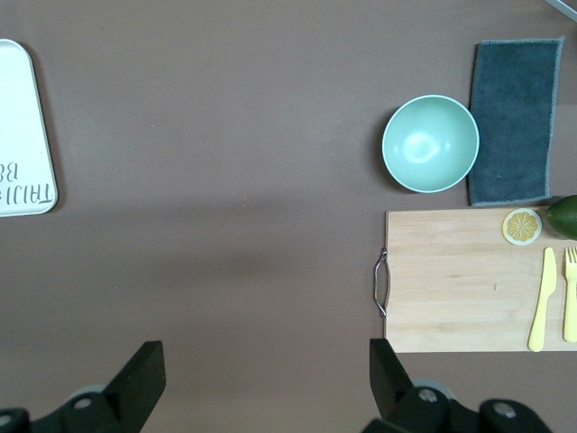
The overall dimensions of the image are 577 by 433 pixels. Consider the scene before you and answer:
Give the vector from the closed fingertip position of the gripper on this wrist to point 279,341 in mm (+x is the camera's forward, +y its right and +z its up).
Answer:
(429, -9, -150)

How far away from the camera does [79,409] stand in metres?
0.10

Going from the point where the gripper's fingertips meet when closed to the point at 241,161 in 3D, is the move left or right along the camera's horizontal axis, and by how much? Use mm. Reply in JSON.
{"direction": "left", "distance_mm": 66}

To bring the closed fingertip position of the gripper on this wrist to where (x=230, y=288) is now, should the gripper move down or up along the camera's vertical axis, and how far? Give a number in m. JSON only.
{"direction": "down", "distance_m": 0.057}

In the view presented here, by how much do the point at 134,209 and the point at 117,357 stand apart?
268 mm

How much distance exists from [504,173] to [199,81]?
1.601ft

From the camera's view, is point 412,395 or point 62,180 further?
point 62,180

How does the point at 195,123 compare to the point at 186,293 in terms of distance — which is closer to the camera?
the point at 195,123

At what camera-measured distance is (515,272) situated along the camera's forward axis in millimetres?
548

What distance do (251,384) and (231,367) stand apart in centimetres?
4.7

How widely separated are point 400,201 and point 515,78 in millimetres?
243

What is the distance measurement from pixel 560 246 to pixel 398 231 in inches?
9.96

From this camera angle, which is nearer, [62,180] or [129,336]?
[62,180]

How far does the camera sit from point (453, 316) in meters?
0.56

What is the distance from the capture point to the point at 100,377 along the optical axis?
2.024 feet

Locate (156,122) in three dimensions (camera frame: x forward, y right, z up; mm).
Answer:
(541, -209, 149)

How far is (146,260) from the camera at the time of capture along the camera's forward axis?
57.8 cm

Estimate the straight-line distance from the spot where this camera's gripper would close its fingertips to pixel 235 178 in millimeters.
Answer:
413

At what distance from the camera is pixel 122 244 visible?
57.5 centimetres

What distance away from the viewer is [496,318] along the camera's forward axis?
0.56 m

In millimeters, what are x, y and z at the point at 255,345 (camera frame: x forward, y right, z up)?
(596, -60, -219)

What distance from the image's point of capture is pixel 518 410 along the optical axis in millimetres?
93

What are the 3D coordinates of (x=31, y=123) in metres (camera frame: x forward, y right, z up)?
(0.546, -0.410, 0.150)

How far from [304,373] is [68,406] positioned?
0.55 m

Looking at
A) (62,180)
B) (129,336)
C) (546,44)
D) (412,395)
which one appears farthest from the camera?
(129,336)

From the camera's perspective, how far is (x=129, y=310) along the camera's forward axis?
1.949 ft

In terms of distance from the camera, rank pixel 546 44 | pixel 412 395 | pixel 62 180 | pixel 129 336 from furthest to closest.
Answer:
1. pixel 129 336
2. pixel 62 180
3. pixel 546 44
4. pixel 412 395
